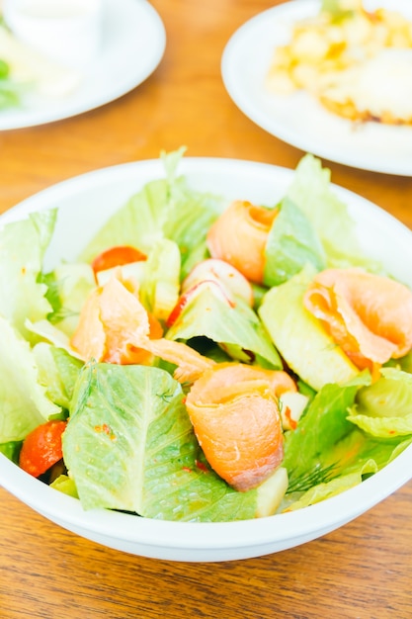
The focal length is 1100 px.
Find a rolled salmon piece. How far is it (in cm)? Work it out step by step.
Position in the image: (239, 421)
Endpoints: (229, 363), (249, 488)
Size in the image = sqrt((249 - 229)^2 + (488 - 363)^2) = 127 px
True size ≈ 6.1 cm
Depth = focal length * true size / size in the image = 1100 * 6.1 / 127 = 52.8 cm
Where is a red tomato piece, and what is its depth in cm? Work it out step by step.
Position in the image: (42, 448)
Endpoints: (27, 472), (59, 420)
Size in the image = sqrt((59 - 27)^2 + (472 - 420)^2) = 61 px
True size ≈ 3.0 cm
Depth = focal length * true size / size in the image = 1100 * 3.0 / 61 = 54.1 cm
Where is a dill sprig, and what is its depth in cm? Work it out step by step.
Position in the image: (312, 478)
Endpoints: (287, 490), (336, 468)
Size in the image = sqrt((336 - 287)^2 + (490 - 468)^2) = 54 px
True size ≈ 2.8 cm
Depth = focal length * true size / size in the image = 1100 * 2.8 / 54 = 57.0 cm
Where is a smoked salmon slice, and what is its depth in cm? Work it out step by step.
Position in the image: (129, 332)
Endpoints: (83, 307), (202, 372)
Size in the image = sqrt((202 - 83)^2 + (372 - 307)^2) = 136 px
True size ≈ 7.1 cm
Depth = focal length * true size / size in the image = 1100 * 7.1 / 136 = 57.4 cm
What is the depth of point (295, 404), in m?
0.574
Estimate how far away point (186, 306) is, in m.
0.595
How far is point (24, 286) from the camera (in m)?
0.601
